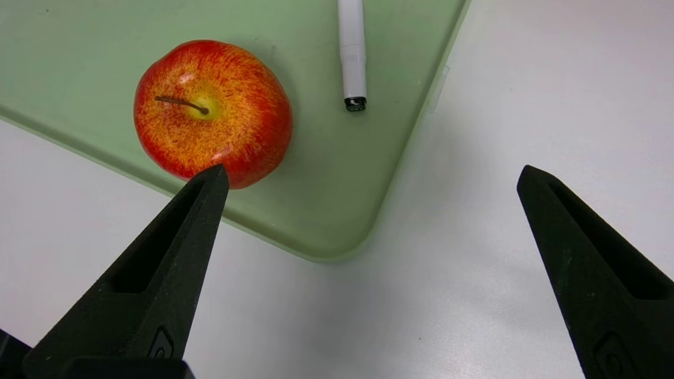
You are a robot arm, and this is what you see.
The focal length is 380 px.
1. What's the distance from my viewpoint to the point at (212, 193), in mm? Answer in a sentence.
The camera sees the point at (212, 193) at a depth of 104mm.
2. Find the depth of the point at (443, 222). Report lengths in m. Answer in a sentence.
The depth of the point at (443, 222) is 0.226m.
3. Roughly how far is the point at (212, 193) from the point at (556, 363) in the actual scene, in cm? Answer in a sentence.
From the point at (212, 193) to the point at (556, 363) it is 21.1cm.
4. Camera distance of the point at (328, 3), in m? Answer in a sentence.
In camera coordinates, the point at (328, 3) has a depth of 0.248m.
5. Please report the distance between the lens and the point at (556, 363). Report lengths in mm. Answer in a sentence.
The point at (556, 363) lies at roughly 209mm from the camera.
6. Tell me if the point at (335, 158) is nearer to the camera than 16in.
Yes
